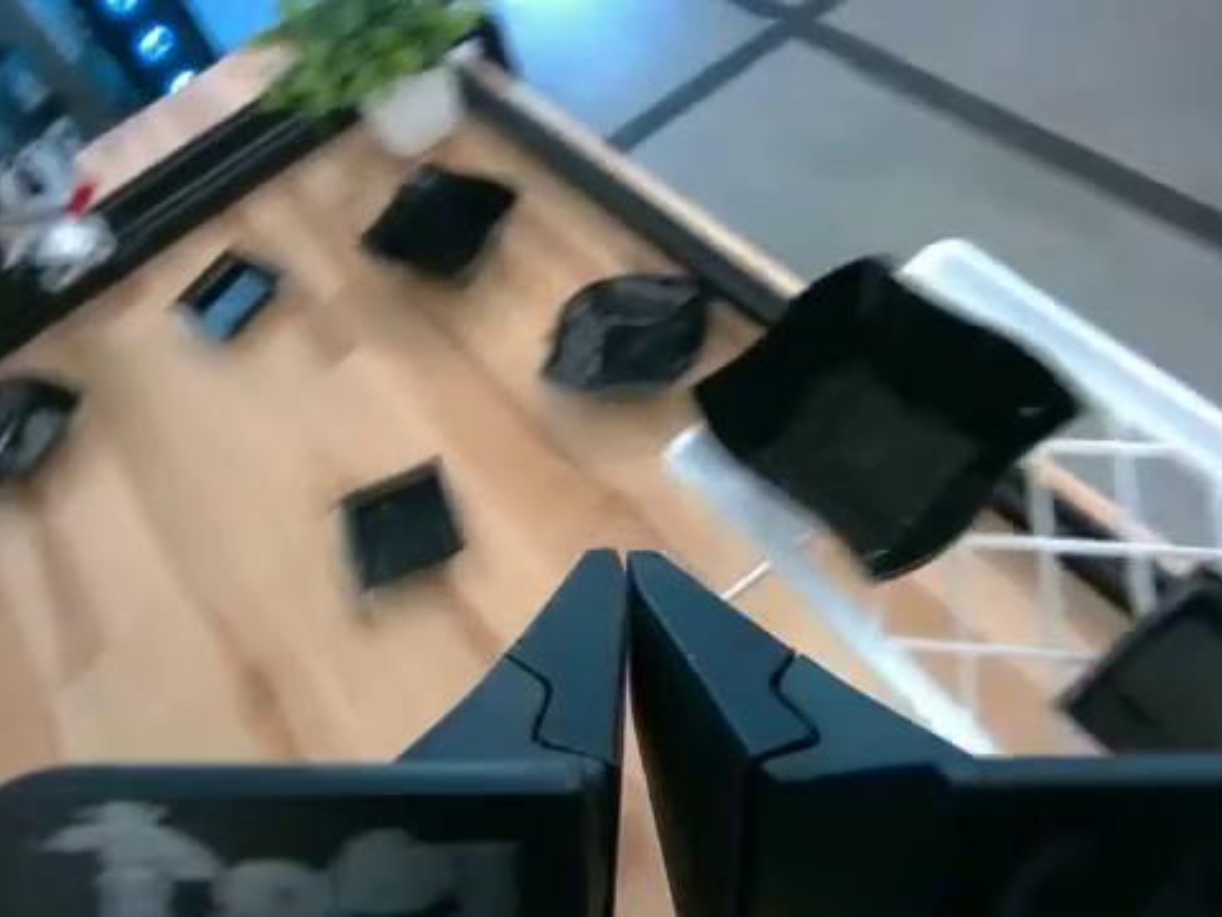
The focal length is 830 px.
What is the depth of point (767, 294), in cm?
48.1
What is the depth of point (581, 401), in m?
0.492
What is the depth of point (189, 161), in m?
0.658
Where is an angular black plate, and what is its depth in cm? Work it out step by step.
Position in the image: (884, 406)
Edge pixels: (788, 314), (985, 502)
Span in the image = √((985 − 788)² + (502 − 314)²) = 272 px
Real span ≈ 8.4 cm
Distance = focal length × real span / span in the image = 830 × 8.4 / 272 = 25.6 cm
